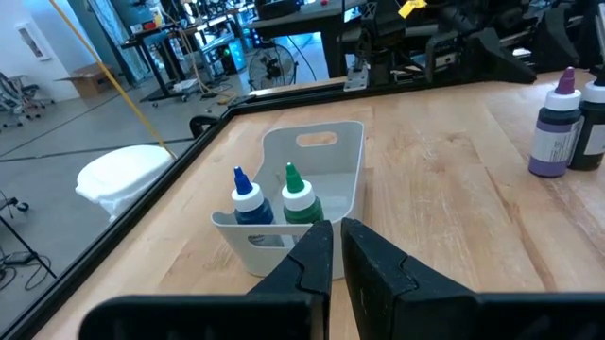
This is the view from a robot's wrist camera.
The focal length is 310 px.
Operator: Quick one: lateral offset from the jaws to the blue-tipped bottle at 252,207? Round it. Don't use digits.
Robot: left six centimetres
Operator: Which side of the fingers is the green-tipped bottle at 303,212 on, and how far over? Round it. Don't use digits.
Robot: left one centimetre
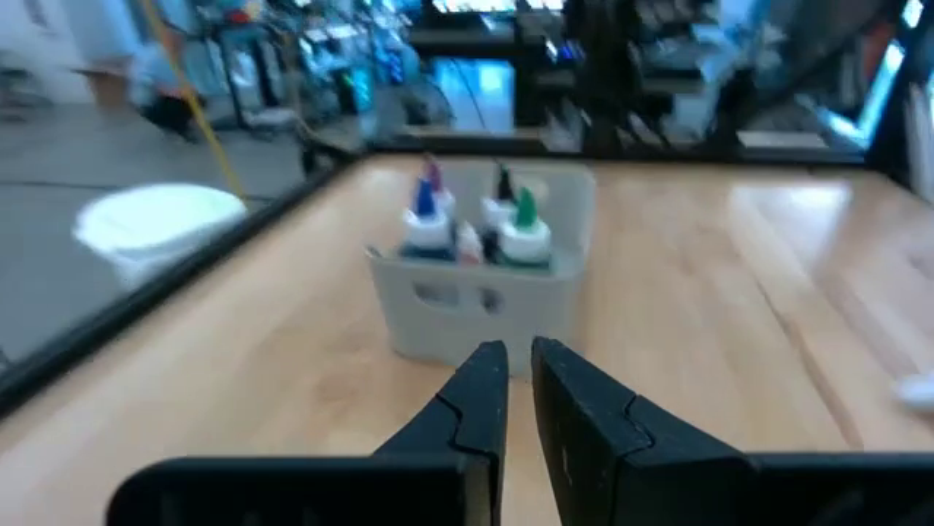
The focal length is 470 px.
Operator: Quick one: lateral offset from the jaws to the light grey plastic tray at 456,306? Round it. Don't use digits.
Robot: left two centimetres
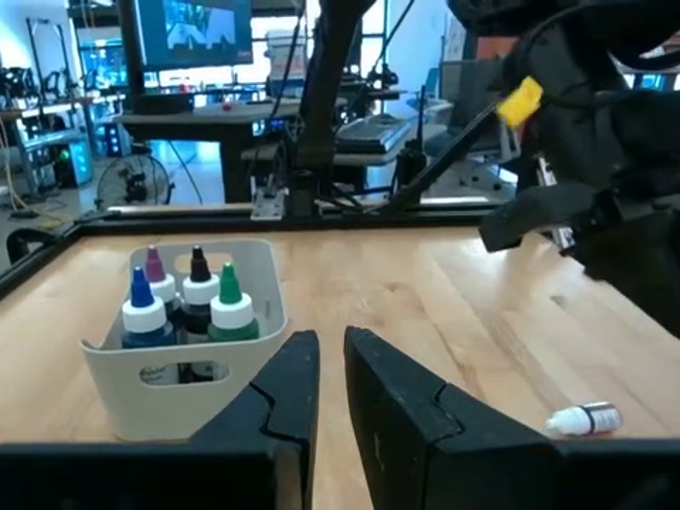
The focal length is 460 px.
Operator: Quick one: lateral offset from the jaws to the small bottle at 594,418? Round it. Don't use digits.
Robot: right twenty centimetres
